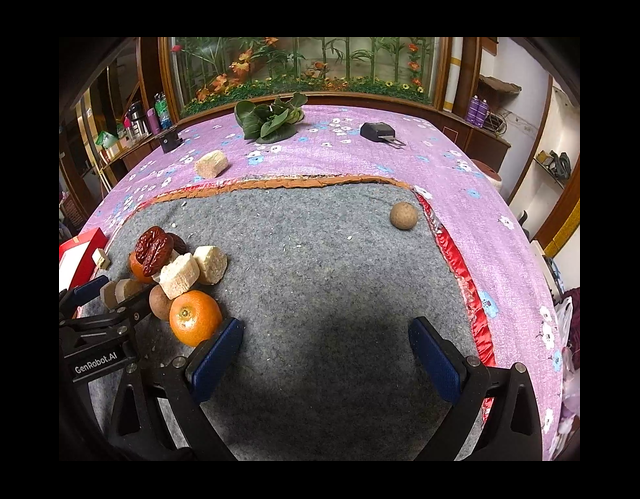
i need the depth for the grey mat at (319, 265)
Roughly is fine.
137 millimeters.
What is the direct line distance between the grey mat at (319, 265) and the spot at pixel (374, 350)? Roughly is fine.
66 millimeters.
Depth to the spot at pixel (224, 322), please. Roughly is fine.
99 millimeters.
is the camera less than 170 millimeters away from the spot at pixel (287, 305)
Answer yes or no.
Yes.
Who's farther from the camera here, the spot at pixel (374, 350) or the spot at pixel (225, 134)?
The spot at pixel (225, 134).
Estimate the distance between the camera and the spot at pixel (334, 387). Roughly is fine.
91 millimeters.
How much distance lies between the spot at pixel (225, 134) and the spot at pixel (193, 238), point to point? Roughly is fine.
359 millimeters.
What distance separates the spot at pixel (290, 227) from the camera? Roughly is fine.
158 millimeters.
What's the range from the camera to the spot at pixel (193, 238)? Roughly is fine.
153 millimeters.
